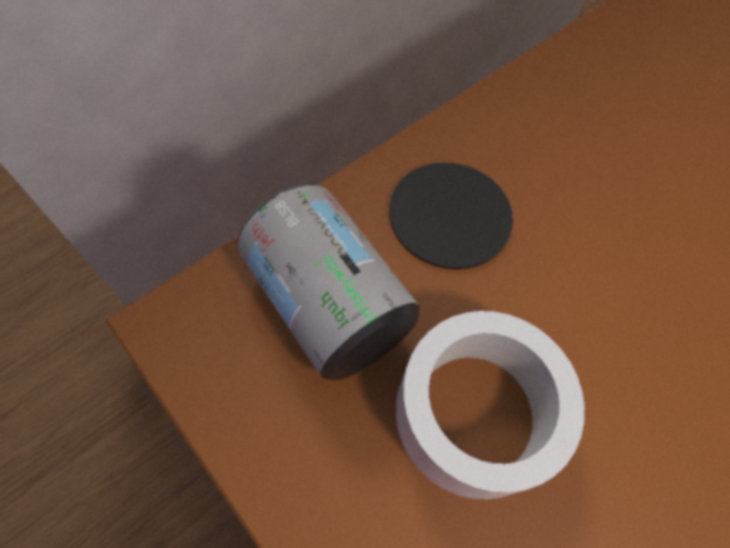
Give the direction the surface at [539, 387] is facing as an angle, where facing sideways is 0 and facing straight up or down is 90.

About 0 deg

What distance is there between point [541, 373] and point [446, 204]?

About 15 cm

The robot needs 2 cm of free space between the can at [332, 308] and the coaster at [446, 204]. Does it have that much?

Yes

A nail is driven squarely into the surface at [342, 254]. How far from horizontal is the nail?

About 77 deg

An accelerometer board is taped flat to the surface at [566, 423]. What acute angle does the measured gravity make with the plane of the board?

About 89 deg

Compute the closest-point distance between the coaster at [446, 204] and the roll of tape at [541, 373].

About 5 cm

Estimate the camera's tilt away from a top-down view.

About 27 deg

